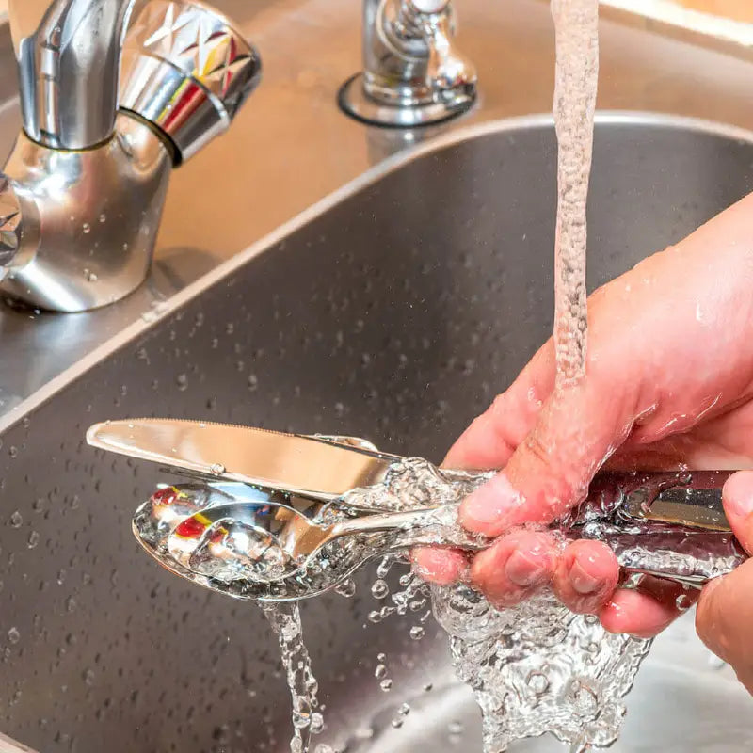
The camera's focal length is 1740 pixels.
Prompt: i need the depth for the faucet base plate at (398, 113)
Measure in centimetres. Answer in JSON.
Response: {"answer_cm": 73.7}

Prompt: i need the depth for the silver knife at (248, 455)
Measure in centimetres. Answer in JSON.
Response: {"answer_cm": 55.0}

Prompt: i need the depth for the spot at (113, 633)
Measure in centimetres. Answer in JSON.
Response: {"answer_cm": 62.7}

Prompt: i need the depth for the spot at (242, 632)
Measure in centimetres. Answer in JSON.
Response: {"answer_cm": 67.5}

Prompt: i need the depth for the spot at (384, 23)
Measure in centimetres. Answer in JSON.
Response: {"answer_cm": 71.8}

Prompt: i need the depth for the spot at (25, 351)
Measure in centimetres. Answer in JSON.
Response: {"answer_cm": 61.6}

